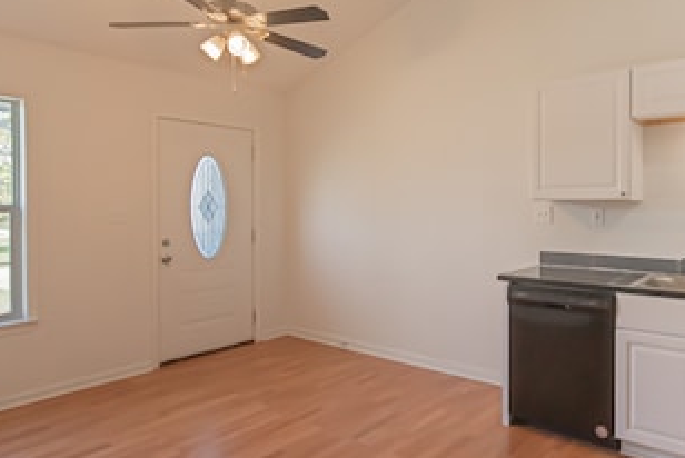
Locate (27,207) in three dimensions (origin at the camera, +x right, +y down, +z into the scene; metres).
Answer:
(-2.12, -0.16, 4.04)

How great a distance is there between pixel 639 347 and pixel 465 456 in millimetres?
1097

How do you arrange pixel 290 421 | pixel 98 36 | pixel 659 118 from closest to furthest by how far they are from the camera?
pixel 659 118 < pixel 290 421 < pixel 98 36

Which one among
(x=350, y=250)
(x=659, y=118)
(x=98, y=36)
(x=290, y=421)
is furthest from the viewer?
(x=350, y=250)

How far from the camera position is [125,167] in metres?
4.51

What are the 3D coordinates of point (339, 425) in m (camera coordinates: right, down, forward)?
(0.03, 1.20, 3.35)

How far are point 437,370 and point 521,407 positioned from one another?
4.05ft

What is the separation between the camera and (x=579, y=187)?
311 centimetres

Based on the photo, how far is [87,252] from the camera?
4.36 meters

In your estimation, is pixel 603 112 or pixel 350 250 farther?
pixel 350 250

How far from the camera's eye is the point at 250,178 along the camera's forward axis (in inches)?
211

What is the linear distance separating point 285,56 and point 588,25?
2.62 metres

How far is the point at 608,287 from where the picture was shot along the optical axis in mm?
2722

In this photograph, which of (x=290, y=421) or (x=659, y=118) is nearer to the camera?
(x=659, y=118)

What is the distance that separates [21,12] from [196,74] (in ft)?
4.56

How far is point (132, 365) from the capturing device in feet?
15.1

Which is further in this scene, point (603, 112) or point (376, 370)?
point (376, 370)

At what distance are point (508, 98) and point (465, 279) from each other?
142cm

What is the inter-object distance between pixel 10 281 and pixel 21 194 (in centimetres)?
62

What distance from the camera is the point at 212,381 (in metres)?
4.32

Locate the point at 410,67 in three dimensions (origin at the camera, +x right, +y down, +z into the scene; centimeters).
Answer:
(62, -137, 440)

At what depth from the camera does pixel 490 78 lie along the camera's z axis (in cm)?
386

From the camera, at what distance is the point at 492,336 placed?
3.96 metres
